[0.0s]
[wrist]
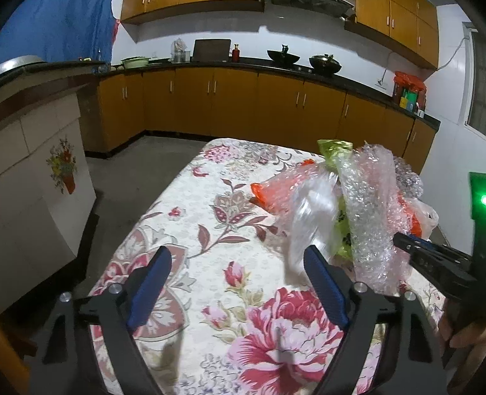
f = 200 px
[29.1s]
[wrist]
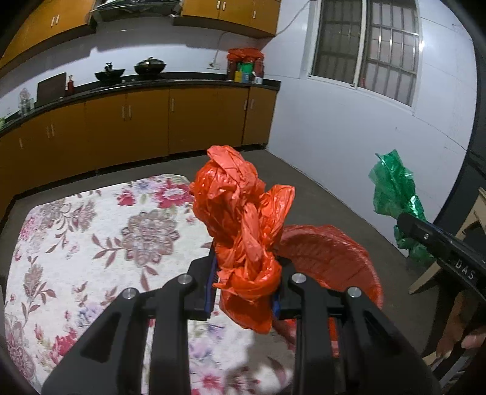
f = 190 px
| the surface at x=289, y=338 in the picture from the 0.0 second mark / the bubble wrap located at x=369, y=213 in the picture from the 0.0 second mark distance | 159 millimeters |
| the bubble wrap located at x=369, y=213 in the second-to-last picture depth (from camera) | 188 millimeters |
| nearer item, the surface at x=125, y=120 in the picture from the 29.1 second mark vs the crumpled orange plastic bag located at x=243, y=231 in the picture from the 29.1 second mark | the crumpled orange plastic bag located at x=243, y=231 in the picture from the 29.1 second mark |
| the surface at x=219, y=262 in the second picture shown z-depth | 87 millimeters |
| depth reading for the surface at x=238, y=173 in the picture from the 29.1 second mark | 89 millimeters |
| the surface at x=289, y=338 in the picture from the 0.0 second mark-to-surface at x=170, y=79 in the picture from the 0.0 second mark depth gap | 1310 millimeters |
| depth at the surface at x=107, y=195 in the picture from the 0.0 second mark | 1040 millimeters |
